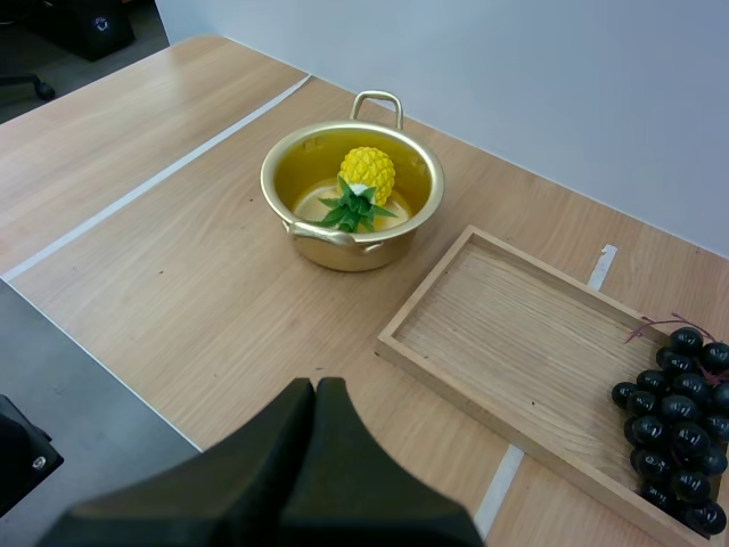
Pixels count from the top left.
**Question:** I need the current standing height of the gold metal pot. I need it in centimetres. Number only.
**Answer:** 9.0

